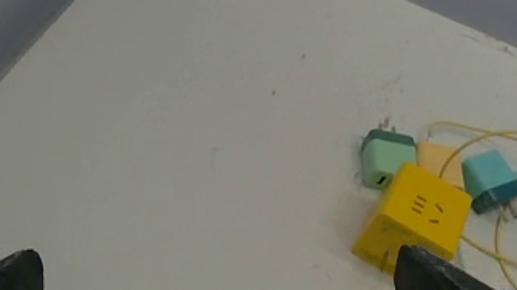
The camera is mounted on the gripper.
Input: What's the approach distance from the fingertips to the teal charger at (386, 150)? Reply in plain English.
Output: The teal charger at (386, 150) lies ahead of the gripper tips, along the gripper axis, by 25.4 centimeters.
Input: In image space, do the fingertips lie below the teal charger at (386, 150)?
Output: Yes.
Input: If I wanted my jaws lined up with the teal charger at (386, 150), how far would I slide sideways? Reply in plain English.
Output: The side offset from the fingertips to the teal charger at (386, 150) works out to 11.9 centimeters to the right.
